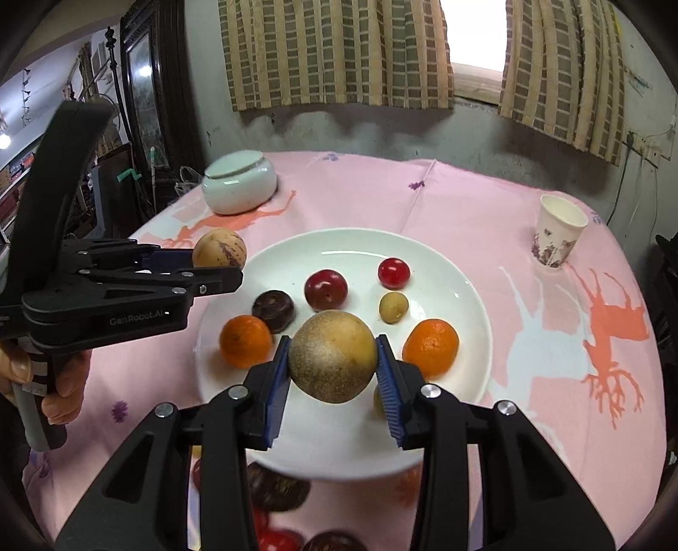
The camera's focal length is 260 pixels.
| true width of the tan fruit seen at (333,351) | 3.7 centimetres. |
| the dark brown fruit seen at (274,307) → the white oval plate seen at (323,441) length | 12.5 centimetres. |
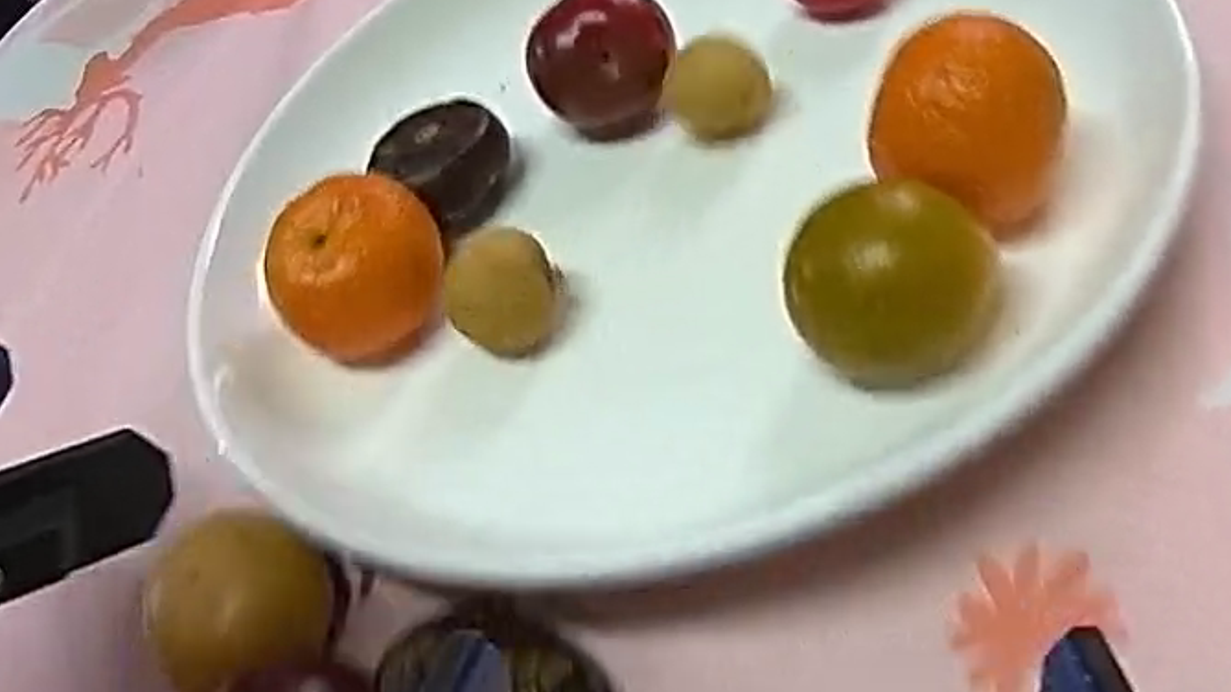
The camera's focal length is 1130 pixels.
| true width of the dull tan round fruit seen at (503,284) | 2.7 centimetres. |
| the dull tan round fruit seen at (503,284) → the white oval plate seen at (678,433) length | 5.4 centimetres. |
